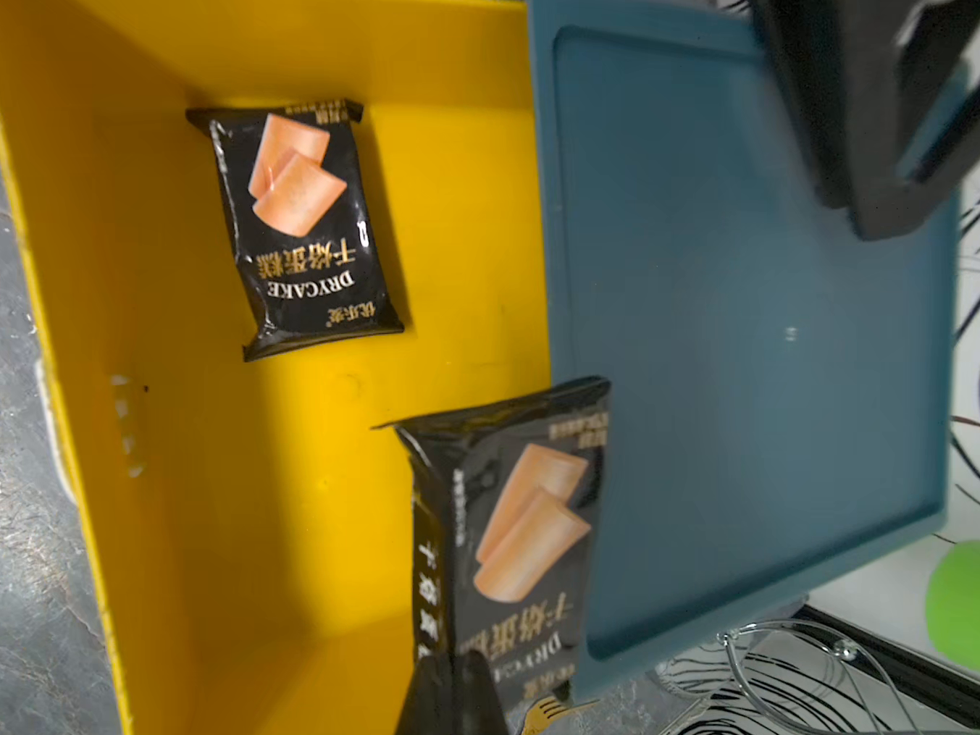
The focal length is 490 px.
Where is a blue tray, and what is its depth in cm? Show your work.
Position in the image: (764, 332)
Endpoints: (721, 15), (781, 603)
Apparent size = √((781 − 721)² + (603 − 15)²) = 591 px
Real size ≈ 18.3 cm
Depth = focal length × real size / apparent size = 490 × 18.3 / 591 = 15.2 cm
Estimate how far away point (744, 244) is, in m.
0.157
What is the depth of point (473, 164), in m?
0.187
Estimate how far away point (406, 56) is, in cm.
14.2
